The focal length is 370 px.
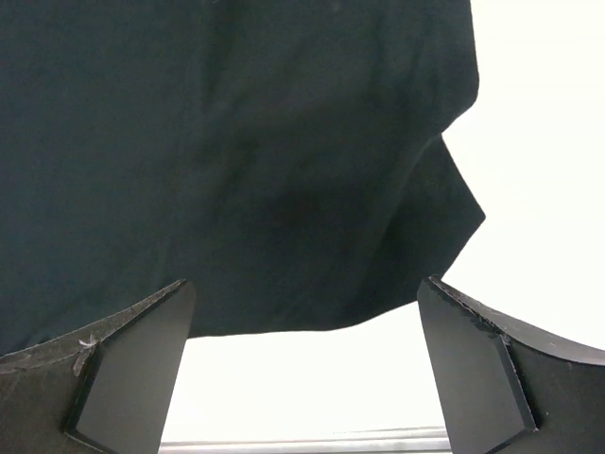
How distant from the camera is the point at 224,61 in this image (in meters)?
0.20

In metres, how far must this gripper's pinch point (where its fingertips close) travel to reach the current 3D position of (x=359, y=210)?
0.08

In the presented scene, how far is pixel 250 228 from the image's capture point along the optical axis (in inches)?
9.07

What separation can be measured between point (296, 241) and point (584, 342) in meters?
0.17

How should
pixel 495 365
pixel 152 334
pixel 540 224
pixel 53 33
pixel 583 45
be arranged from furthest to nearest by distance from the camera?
pixel 53 33
pixel 540 224
pixel 583 45
pixel 152 334
pixel 495 365

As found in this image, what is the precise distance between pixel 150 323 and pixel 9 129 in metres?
0.24

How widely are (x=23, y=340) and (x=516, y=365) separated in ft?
1.29

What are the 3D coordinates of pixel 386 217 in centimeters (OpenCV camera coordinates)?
(4.4, -0.7, 20.6)

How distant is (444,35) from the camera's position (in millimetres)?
171

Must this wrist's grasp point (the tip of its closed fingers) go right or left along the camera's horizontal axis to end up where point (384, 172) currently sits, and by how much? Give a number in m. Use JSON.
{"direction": "right", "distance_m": 0.043}

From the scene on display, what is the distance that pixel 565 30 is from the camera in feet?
0.53

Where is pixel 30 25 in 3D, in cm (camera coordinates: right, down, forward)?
(-17.0, -12.6, 22.6)

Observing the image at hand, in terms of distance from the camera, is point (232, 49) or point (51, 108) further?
point (51, 108)

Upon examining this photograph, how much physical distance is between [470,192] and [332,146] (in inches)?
2.99

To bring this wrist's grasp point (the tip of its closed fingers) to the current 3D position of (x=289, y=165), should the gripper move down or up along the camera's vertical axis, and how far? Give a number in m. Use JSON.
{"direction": "up", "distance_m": 0.060}

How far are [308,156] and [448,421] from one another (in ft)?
0.47

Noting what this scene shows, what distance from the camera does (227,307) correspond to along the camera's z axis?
0.25m

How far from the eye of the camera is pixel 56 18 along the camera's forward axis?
0.22m

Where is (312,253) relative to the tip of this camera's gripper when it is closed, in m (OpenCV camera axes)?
(0.005, -0.009, 0.076)

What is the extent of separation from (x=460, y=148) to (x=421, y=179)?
0.079ft

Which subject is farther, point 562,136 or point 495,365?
point 562,136

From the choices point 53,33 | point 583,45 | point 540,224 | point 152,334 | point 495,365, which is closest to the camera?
point 495,365

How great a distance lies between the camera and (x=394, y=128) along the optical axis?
0.622 ft

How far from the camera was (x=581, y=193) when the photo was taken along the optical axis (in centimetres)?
17.9

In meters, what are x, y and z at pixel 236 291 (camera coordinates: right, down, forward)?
(-0.047, 0.041, 0.247)

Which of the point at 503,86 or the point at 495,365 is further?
the point at 503,86

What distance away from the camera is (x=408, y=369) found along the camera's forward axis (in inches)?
9.25
